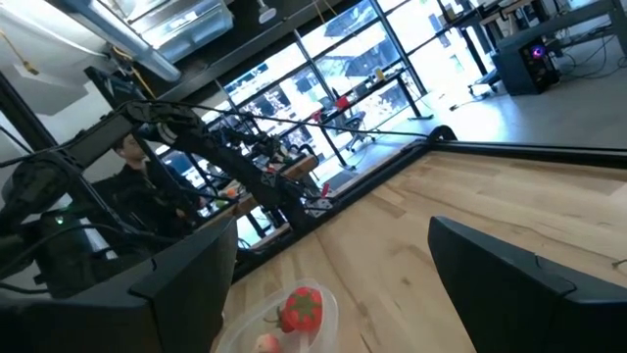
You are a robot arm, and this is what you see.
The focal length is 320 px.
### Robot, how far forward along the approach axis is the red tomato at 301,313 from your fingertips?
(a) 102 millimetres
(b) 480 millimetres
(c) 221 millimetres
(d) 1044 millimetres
c

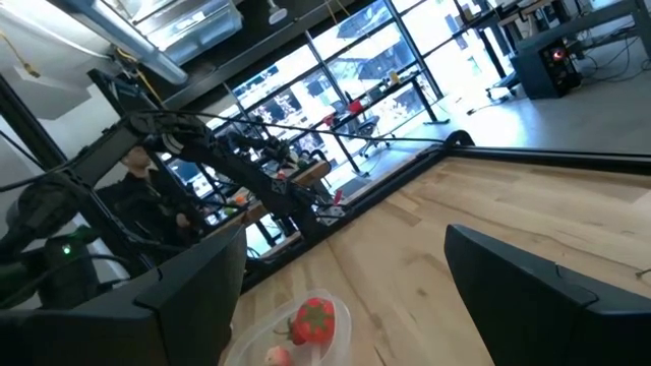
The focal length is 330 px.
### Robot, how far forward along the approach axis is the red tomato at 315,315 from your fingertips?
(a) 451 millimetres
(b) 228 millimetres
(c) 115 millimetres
b

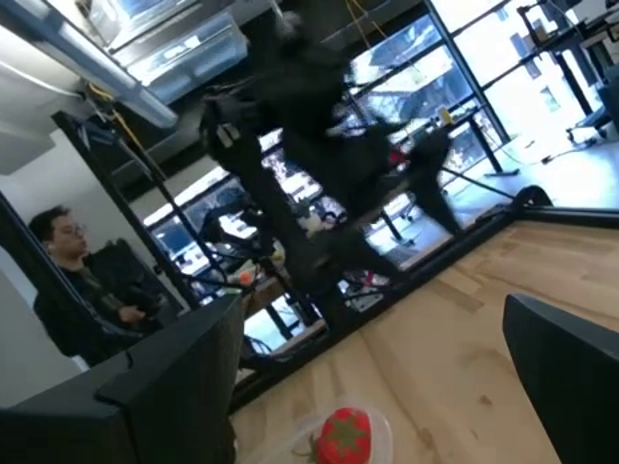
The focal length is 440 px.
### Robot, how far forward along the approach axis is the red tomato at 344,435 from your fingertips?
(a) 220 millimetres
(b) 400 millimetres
a

